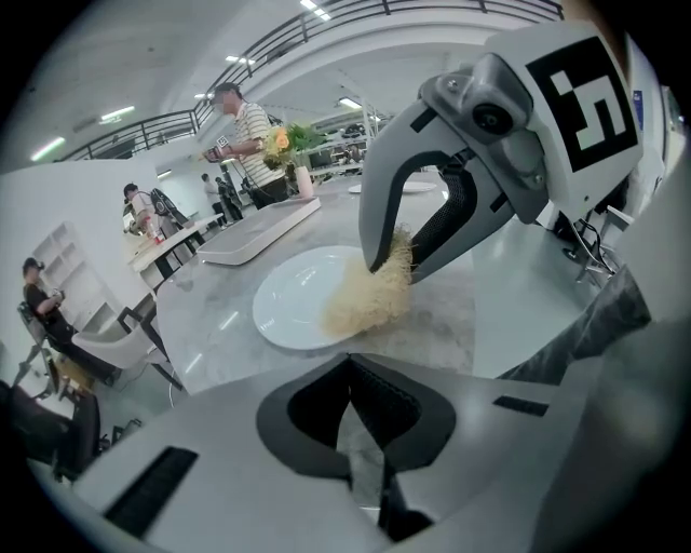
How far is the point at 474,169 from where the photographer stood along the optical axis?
0.069m

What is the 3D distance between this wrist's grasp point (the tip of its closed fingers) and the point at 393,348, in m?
0.031

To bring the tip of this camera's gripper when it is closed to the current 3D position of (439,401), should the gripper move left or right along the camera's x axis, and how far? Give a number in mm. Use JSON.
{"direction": "right", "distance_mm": 26}

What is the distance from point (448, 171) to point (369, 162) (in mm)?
49

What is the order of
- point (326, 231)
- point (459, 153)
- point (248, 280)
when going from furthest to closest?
1. point (326, 231)
2. point (248, 280)
3. point (459, 153)

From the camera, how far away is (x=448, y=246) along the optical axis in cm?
10.1

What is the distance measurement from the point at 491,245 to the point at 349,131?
282.9 cm

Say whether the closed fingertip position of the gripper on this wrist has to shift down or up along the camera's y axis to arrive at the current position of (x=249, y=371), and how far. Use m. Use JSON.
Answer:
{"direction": "down", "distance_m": 0.031}

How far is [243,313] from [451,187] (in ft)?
0.765

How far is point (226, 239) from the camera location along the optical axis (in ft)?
1.250

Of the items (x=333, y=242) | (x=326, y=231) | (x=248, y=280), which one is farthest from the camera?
(x=326, y=231)

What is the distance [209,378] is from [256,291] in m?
0.120

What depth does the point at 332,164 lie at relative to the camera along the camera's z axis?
2.601m

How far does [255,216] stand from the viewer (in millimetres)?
477

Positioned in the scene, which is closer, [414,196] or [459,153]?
[459,153]

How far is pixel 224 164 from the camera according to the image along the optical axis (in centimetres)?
303.8

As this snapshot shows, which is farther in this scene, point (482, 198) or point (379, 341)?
point (379, 341)

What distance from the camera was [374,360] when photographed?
98mm

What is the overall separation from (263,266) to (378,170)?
0.233m

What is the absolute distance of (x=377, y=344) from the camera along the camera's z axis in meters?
0.124

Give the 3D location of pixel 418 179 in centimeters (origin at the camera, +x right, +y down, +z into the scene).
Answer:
(30.2, -39.8, 59.0)

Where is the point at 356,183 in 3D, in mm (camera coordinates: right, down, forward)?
(51, -431, 701)

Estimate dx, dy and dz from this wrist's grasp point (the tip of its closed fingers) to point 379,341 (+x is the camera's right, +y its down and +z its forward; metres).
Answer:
(0.019, 0.001, 0.015)

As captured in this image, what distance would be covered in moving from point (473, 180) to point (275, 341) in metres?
0.187

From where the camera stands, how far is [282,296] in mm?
178

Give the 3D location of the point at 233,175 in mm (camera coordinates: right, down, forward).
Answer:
(-2797, -2486, 3210)
